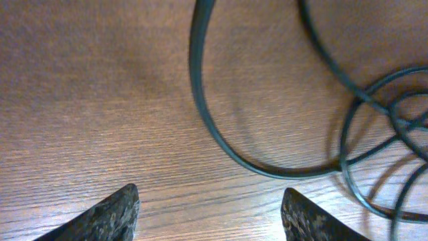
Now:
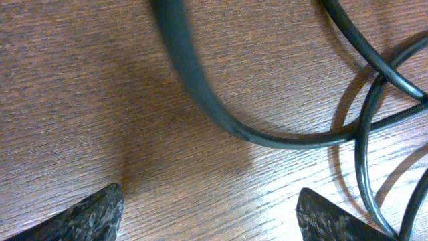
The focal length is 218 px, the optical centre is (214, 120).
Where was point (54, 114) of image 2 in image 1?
[241, 87]
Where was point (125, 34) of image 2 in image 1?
[288, 50]
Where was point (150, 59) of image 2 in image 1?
[298, 66]
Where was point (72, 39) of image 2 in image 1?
[261, 47]
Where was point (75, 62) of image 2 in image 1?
[259, 60]
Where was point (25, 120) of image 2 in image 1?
[226, 87]
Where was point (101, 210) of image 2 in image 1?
on the gripper
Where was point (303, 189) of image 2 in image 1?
on the gripper
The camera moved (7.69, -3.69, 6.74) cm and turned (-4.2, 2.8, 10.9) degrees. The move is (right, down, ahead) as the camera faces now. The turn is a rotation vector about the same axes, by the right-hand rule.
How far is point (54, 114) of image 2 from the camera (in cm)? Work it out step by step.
Same point in image 1: (241, 87)
Lens distortion: small
Corrected for the turn = (241, 87) rotated by (4.2, -2.8, -10.9) degrees = (222, 67)
Shift in x = 222 - 54 = 168 px
Pixels from centre = 222 - 214 = 8 px
Depth = (focal length · move right - pixels from centre · move ahead) / shift = (218 · 7.69 - 8 · 6.74) / 168 = (1676.42 - 53.92) / 168 = 1622.5 / 168 = 9.7 cm
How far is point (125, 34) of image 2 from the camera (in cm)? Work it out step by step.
Same point in image 1: (288, 50)
Lens distortion: small
Corrected for the turn = (288, 50) rotated by (4.2, -2.8, -10.9) degrees = (262, 21)
Shift in x = 262 - 125 = 137 px
Pixels from centre = 262 - 214 = 48 px
Depth = (focal length · move right - pixels from centre · move ahead) / shift = (218 · 7.69 - 48 · 6.74) / 137 = (1676.42 - 323.52) / 137 = 1352.9 / 137 = 9.9 cm
